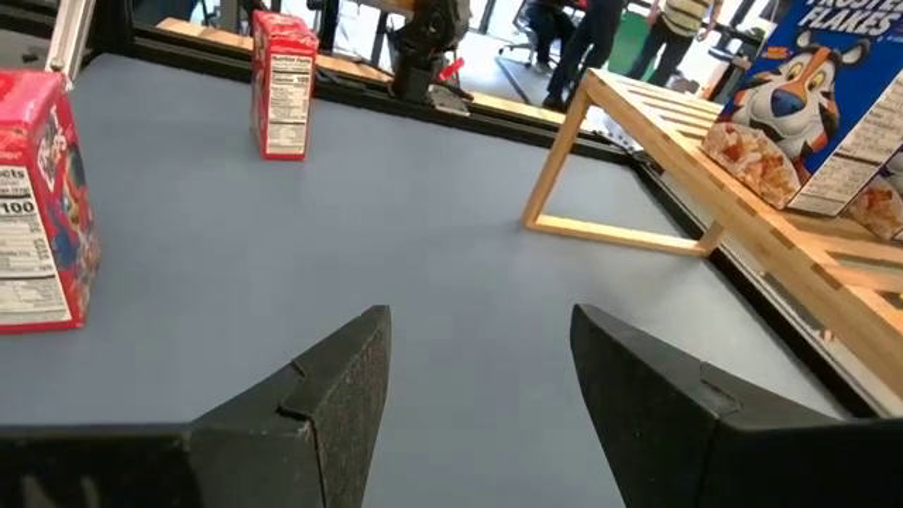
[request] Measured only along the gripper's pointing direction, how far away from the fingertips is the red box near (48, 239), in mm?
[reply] 110 millimetres
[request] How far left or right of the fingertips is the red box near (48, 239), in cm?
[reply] 20.4 centimetres to the left
